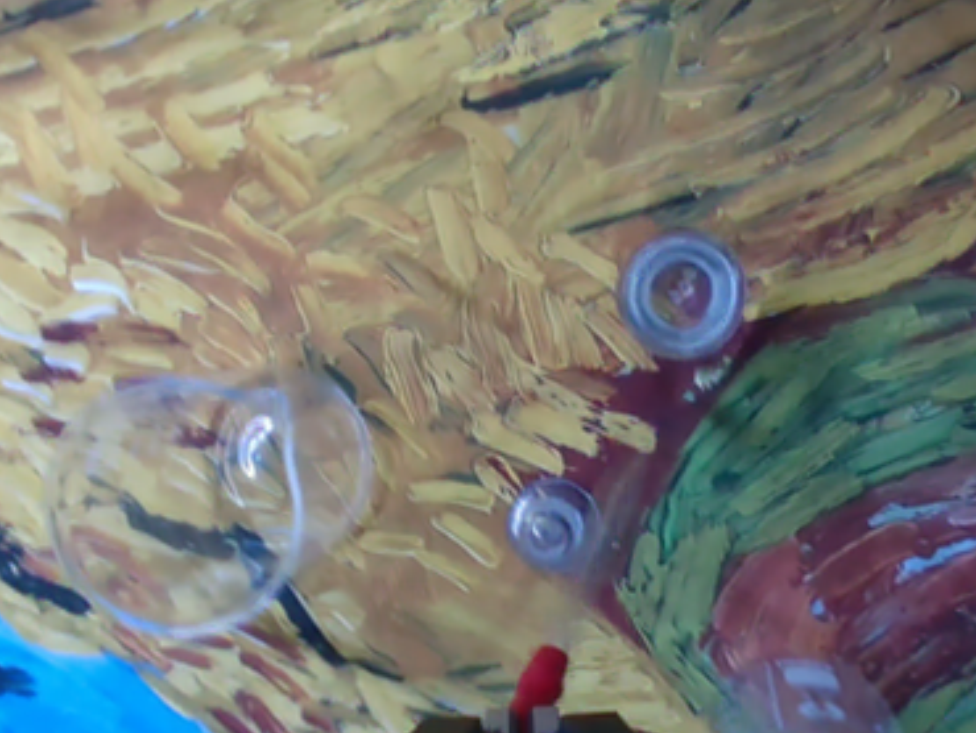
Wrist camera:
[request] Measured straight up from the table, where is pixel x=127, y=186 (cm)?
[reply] 0.0
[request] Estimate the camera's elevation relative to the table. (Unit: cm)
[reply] 46.8
